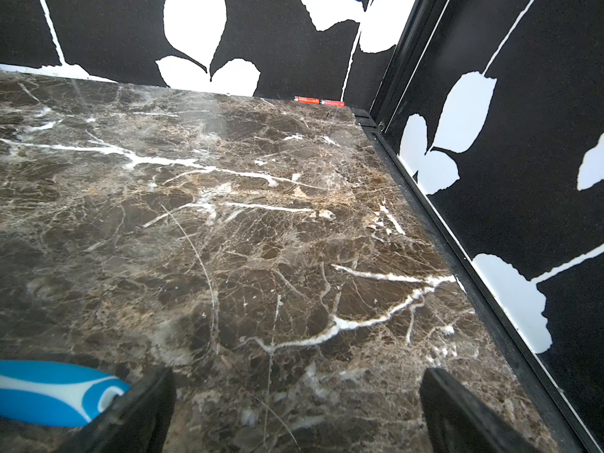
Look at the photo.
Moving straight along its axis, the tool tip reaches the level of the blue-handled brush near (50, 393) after 12 millimeters.
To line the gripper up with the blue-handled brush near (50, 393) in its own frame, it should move 117 millimeters left and 29 millimeters down.
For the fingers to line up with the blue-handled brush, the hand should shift 117 millimeters left.
